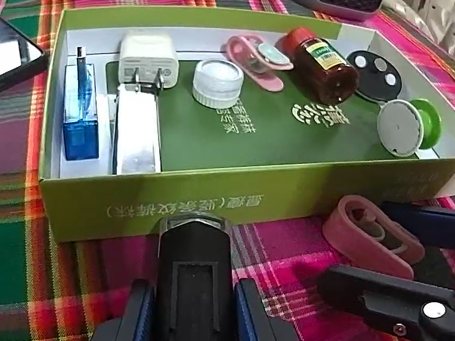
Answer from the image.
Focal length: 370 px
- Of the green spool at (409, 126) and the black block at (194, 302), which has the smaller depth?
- The black block is nearer.
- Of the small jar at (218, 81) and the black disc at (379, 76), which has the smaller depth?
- The small jar is nearer.
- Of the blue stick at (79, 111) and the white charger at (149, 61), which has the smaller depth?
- The blue stick is nearer.
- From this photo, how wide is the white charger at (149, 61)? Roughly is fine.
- Probably around 3 centimeters.
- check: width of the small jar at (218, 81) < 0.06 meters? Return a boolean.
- true
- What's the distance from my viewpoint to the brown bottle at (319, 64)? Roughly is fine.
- Close to 21 centimeters.
